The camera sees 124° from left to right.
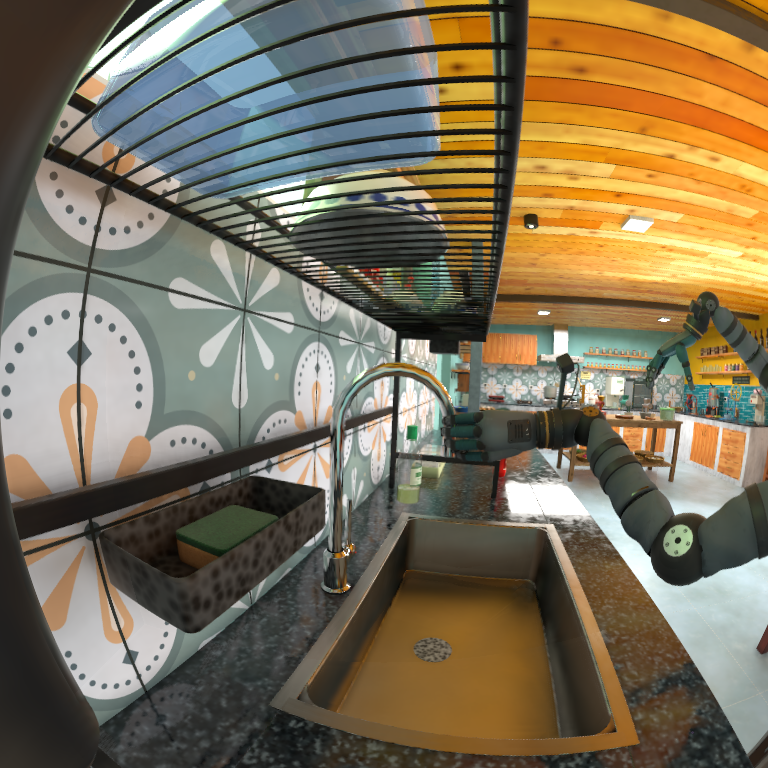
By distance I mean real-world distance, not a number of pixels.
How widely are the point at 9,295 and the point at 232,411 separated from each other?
1.078 feet

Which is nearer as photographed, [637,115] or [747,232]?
[637,115]

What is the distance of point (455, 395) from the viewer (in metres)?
5.218

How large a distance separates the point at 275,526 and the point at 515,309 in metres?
5.440

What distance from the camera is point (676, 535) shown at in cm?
24.8

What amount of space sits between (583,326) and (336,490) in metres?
6.984

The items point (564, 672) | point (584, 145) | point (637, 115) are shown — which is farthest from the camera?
point (584, 145)

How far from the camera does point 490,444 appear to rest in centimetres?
49.1

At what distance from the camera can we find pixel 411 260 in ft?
1.371

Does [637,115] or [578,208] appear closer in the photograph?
[637,115]

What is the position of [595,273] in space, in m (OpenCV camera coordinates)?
(2.128, -1.112, 3.012)

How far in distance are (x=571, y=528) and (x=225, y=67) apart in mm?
1061

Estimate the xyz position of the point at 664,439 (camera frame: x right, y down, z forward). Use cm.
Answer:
(528.0, 104.5, 516.1)

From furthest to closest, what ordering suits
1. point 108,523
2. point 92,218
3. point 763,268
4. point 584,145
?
point 763,268 > point 584,145 > point 108,523 > point 92,218

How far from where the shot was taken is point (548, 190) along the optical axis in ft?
5.506

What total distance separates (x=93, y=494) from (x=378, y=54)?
0.347 m

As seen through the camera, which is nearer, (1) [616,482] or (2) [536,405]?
(1) [616,482]

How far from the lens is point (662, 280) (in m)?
2.822

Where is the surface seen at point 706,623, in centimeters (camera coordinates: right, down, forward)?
(175.6, 130.4, 102.4)

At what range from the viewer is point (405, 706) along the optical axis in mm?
424

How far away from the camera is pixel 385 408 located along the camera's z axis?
3.602ft

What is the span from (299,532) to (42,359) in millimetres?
293

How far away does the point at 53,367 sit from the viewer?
20.3 cm
